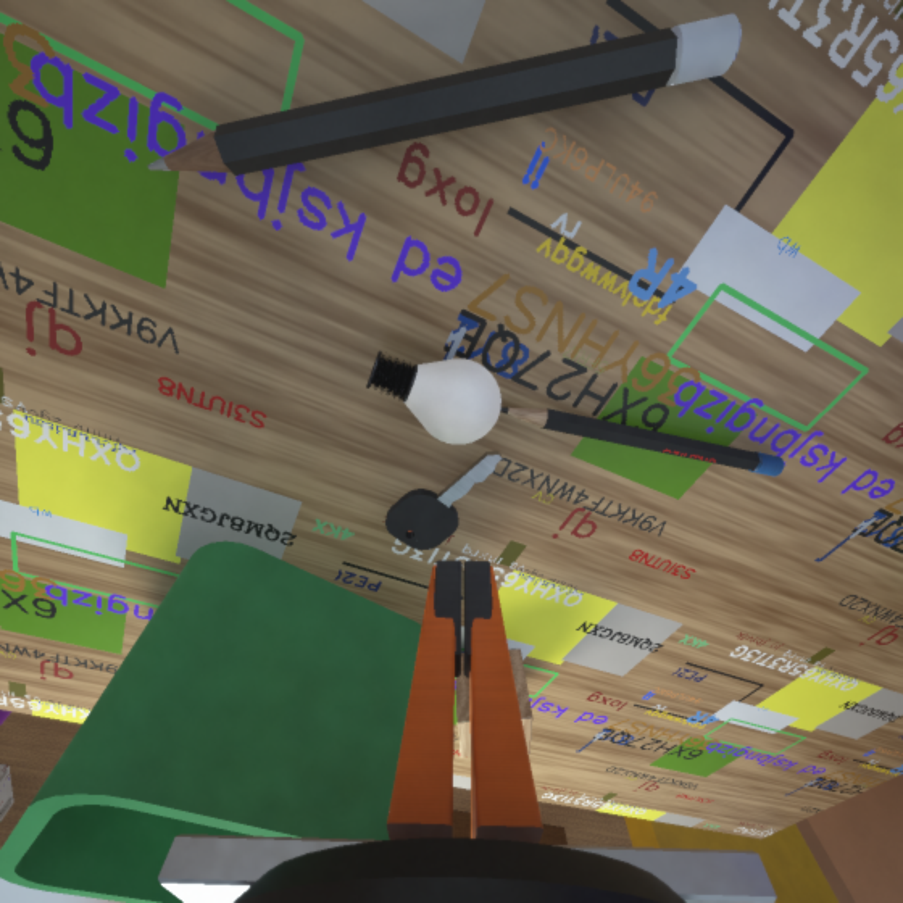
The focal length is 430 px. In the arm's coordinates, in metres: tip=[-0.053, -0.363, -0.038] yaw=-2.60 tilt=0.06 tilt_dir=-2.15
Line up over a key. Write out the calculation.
Key: pixel (436, 510)
Where the gripper would land: (457, 494)
Offset right in the picture ~ -0.008 m
Offset up in the picture ~ -0.007 m
Picture right, in the arm's axes = (cos(yaw), sin(yaw)) = (cos(-2.60), sin(-2.60)) = (-0.857, -0.516)
Picture up, in the arm's axes = (-sin(yaw), cos(yaw)) = (0.516, -0.857)
Move = offset right * picture right + offset up * picture up = -0.008 * (-0.857, -0.516) + (-0.007) * (0.516, -0.857) = (0.003, 0.010) m
Target = tip + move = (-0.053, -0.363) + (0.003, 0.010) = (-0.050, -0.353) m
Length of the move = sqrt(0.003**2 + 0.010**2) = 0.010 m
Lined up before moving (within 0.02 m)? 0.010 < 0.02, so yes
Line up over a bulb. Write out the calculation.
Bulb: pixel (442, 395)
Where the gripper would land: (457, 494)
Offset right in the picture ~ -0.005 m
Offset up in the picture ~ 0.050 m
Picture right, in the arm's axes = (cos(yaw), sin(yaw)) = (cos(-2.60), sin(-2.60)) = (-0.857, -0.516)
Picture up, in the arm's axes = (-sin(yaw), cos(yaw)) = (0.516, -0.857)
Move = offset right * picture right + offset up * picture up = -0.005 * (-0.857, -0.516) + 0.050 * (0.516, -0.857) = (0.030, -0.040) m
Target = tip + move = (-0.053, -0.363) + (0.030, -0.040) = (-0.023, -0.403) m
Length of the move = sqrt(0.030**2 + (-0.040)**2) = 0.050 m
Lined up before moving (within 0.02 m)? 0.050 >= 0.02, so no
